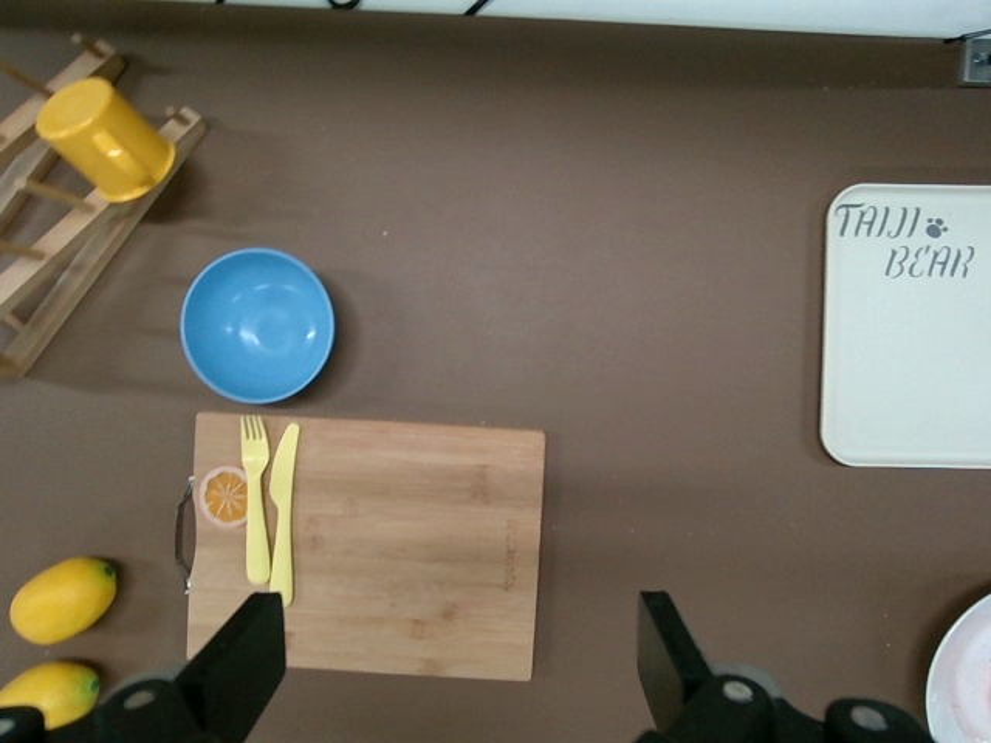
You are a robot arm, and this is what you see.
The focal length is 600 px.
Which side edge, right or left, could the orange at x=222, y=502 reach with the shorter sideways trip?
Left
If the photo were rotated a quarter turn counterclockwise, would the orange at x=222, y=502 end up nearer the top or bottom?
Bottom
